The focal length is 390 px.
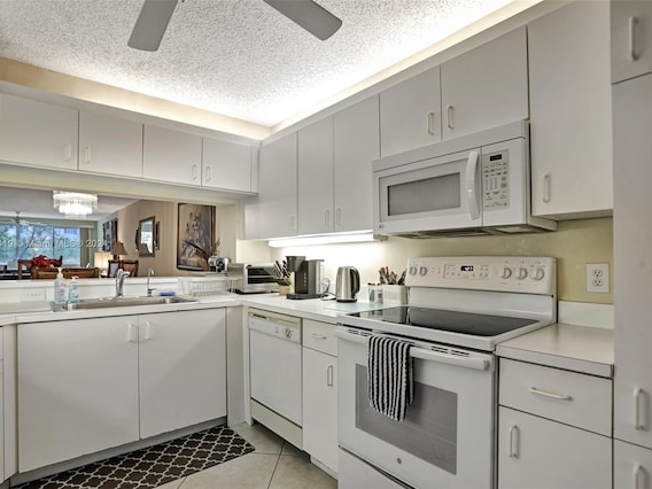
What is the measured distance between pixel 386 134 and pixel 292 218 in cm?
103

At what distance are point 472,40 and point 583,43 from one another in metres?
0.50

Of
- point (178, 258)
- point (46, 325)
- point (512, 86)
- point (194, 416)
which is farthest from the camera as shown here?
point (178, 258)

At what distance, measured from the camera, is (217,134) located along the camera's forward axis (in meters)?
3.10

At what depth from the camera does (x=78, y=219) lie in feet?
9.46

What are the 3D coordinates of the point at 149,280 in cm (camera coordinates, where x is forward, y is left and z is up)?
(302, 138, -28)

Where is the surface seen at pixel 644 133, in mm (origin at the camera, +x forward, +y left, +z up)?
(1042, -866, 301)

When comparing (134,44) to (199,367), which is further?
(199,367)

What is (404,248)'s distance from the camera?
2.47m

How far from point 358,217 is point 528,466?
1.49 metres

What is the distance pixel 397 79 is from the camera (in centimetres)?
215

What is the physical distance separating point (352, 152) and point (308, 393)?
1.46 metres

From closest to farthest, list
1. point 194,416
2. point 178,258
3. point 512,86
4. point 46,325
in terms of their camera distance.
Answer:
point 512,86
point 46,325
point 194,416
point 178,258

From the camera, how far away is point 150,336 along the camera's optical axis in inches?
95.1

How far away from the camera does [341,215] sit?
2472 millimetres

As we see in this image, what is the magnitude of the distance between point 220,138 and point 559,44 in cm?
240

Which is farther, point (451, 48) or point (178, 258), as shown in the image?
point (178, 258)

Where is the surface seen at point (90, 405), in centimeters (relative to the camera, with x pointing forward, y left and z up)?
(220, 134, -92)

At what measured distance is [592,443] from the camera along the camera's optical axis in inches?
43.7

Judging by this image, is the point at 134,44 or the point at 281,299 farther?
the point at 281,299

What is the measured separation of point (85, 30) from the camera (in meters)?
2.19

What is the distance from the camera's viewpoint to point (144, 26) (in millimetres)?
1596

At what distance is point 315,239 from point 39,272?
195 cm
